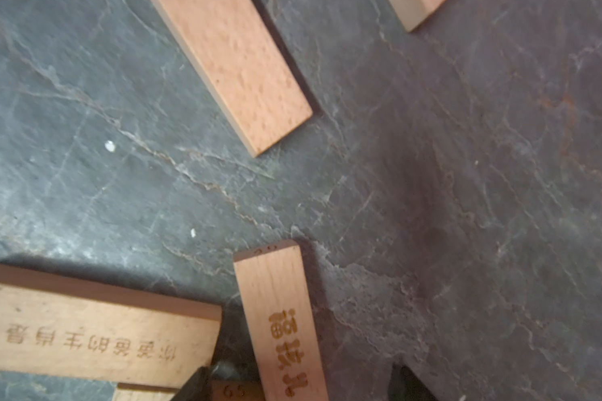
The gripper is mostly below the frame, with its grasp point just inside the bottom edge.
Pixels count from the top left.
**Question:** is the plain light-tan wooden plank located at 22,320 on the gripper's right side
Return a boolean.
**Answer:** false

